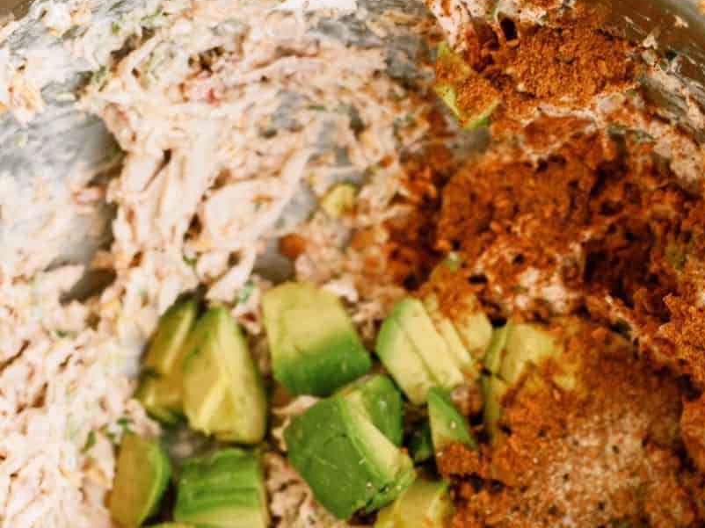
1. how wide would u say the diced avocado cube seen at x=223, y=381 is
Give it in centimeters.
about 1.5 cm
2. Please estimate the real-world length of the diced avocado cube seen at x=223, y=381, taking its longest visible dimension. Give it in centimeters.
about 2.6 cm
